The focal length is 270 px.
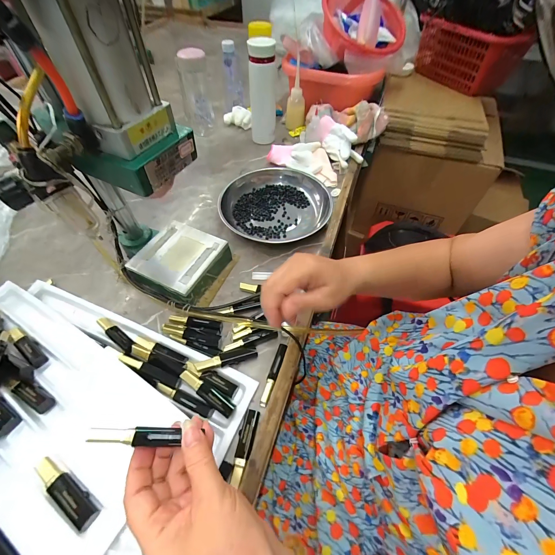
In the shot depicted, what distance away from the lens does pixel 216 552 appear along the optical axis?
6.59 inches

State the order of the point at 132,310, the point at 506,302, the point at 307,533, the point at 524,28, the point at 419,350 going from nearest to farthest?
the point at 506,302 → the point at 419,350 → the point at 307,533 → the point at 132,310 → the point at 524,28

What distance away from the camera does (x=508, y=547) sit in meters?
0.143

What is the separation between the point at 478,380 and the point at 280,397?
0.733ft

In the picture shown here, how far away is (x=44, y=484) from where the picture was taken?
0.859ft

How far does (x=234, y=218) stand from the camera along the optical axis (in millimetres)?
569

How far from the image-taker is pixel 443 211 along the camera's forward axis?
2.678 feet

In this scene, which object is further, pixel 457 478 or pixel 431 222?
pixel 431 222

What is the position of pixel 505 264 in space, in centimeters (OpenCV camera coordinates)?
(26.6, -1.5, 31.6)

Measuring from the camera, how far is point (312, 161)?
2.146 feet

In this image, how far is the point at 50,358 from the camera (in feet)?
1.178

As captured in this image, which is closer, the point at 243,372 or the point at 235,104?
the point at 243,372

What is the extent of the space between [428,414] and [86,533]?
32.2cm

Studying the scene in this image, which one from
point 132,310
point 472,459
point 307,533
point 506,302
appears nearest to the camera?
point 472,459

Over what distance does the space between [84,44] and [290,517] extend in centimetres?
53.2

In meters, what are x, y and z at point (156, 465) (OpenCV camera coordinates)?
(-0.098, 0.152, 0.220)

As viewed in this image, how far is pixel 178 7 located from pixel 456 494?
83.64 inches

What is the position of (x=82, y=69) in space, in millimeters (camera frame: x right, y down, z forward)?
(-158, -169, 220)

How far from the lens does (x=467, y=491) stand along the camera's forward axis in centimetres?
16.9

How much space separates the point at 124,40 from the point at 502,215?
1436mm

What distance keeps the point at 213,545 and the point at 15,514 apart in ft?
0.747

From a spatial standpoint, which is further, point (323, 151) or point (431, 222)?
point (431, 222)

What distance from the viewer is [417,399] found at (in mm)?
226
